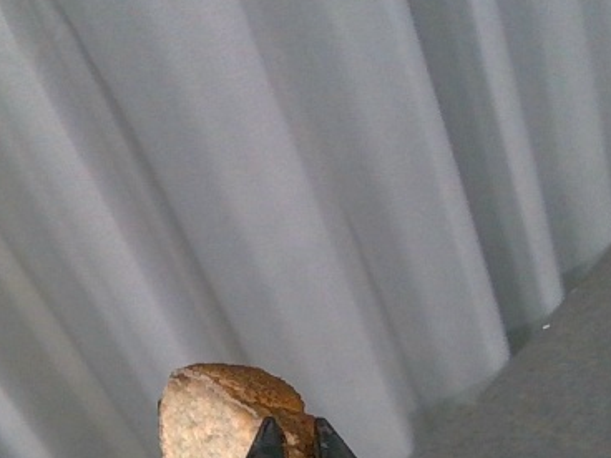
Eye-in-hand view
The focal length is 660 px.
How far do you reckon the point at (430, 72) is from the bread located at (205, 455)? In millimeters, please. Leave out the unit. 531
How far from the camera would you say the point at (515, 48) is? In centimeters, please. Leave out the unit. 62.6
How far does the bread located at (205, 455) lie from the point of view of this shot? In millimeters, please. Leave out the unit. 108
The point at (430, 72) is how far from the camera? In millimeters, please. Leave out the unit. 596
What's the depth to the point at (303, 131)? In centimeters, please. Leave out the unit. 49.2
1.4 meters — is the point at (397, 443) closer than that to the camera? Yep
